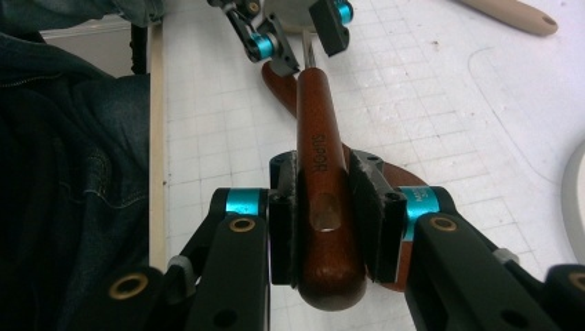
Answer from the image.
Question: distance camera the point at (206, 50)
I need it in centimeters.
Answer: 29 centimeters

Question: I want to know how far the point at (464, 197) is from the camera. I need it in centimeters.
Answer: 22 centimeters

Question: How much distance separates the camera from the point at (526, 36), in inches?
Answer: 11 inches

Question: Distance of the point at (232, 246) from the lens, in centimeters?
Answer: 6 centimeters

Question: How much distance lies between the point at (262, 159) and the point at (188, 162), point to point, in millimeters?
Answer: 58 millimeters

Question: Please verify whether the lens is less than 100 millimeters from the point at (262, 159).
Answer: No

